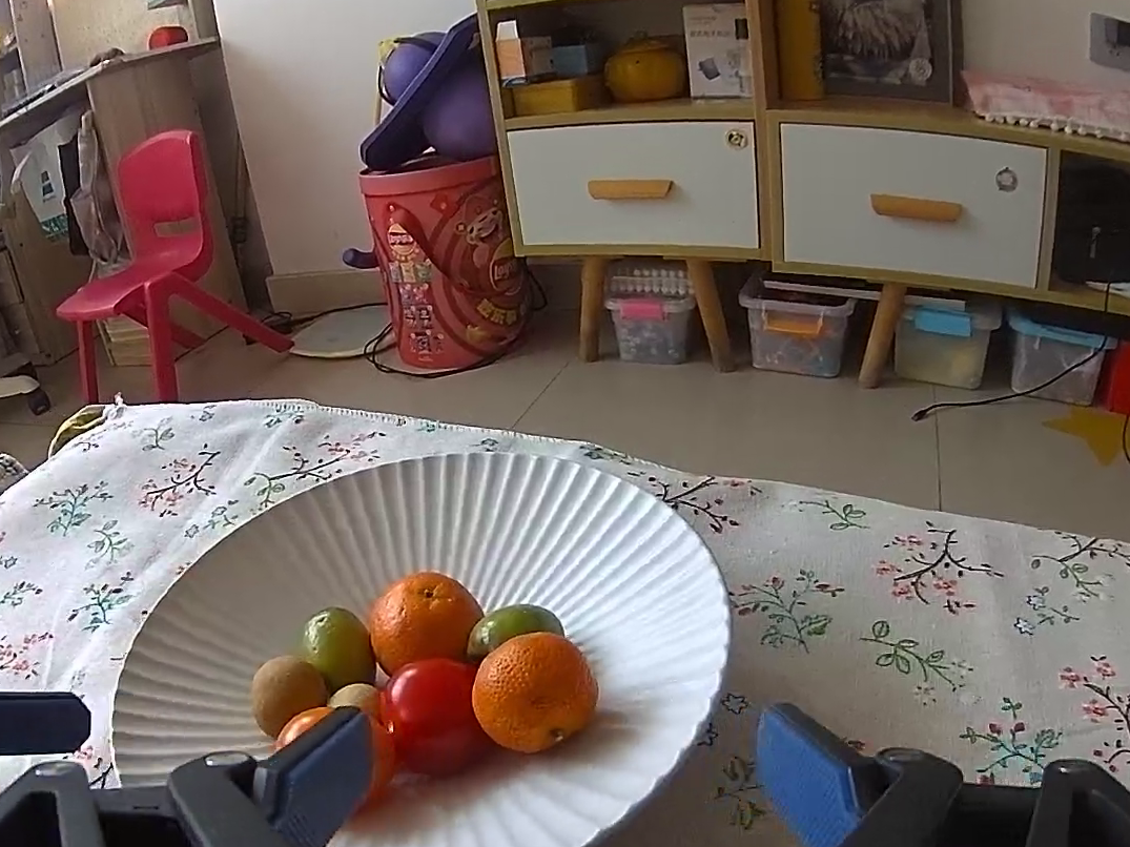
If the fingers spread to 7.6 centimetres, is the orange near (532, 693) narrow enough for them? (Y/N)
Y
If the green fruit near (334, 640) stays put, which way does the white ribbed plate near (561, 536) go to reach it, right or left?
Left
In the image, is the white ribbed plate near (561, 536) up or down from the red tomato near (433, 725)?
Up
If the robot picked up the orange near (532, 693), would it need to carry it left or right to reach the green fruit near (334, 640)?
Left
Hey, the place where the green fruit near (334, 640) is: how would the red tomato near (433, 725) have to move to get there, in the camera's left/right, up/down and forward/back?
4.1 centimetres to the left, 2.1 centimetres up and 3.5 centimetres forward
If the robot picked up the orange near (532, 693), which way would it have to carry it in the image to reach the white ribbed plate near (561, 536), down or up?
Up
